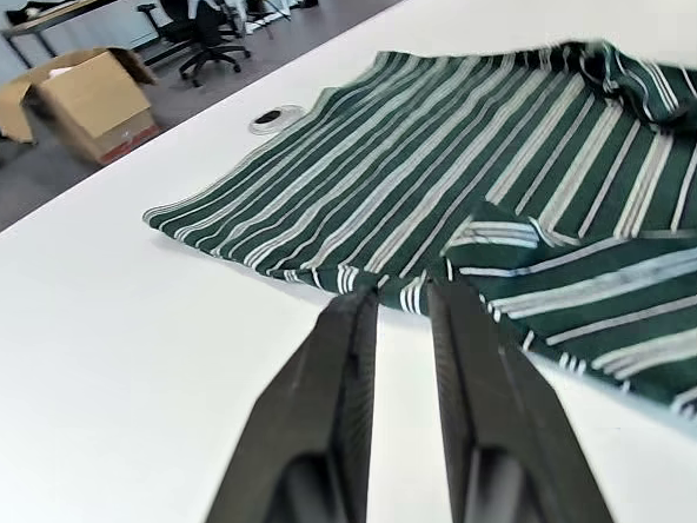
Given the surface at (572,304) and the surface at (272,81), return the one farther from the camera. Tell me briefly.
The surface at (272,81), I'd say.
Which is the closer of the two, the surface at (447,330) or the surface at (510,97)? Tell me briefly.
The surface at (447,330) is nearer the lens.
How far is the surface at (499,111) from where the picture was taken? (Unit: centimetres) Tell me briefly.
It's about 32.8 centimeters away.
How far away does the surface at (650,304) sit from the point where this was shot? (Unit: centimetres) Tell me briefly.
That's 15.8 centimeters.
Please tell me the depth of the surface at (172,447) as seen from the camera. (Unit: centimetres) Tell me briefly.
Around 18.0 centimeters.
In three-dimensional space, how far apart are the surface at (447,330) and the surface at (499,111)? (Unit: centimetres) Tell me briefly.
Estimated: 32.2 centimeters.
